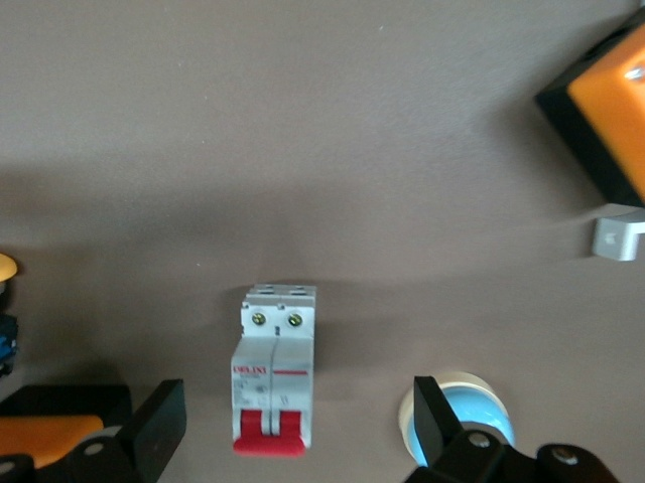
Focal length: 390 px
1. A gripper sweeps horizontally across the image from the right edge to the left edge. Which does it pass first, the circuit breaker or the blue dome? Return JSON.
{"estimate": "the blue dome"}
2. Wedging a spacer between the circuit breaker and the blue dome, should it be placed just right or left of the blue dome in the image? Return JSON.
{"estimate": "left"}
